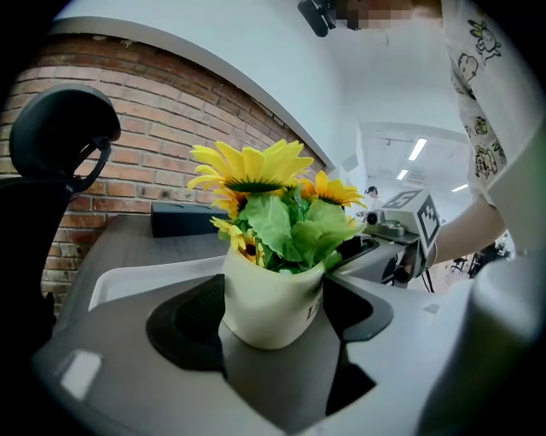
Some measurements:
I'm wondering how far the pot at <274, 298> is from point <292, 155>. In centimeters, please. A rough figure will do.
roughly 11 cm
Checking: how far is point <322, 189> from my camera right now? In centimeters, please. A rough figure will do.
roughly 12 cm
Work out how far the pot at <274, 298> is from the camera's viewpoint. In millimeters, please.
roughly 88 mm
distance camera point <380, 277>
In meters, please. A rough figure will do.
roughly 0.09 m
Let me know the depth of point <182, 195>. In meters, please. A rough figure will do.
roughly 0.46 m
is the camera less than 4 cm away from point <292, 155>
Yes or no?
no
